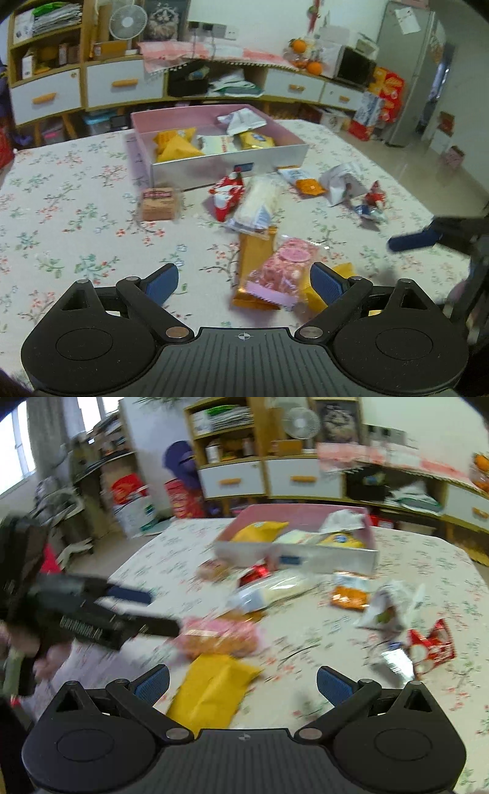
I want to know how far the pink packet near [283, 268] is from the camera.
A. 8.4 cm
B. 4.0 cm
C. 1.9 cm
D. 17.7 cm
D. 17.7 cm
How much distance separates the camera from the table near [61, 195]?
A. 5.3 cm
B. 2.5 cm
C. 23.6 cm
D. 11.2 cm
C. 23.6 cm
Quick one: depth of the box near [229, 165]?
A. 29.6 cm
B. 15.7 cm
A. 29.6 cm
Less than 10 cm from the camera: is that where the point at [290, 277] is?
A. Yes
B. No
B. No
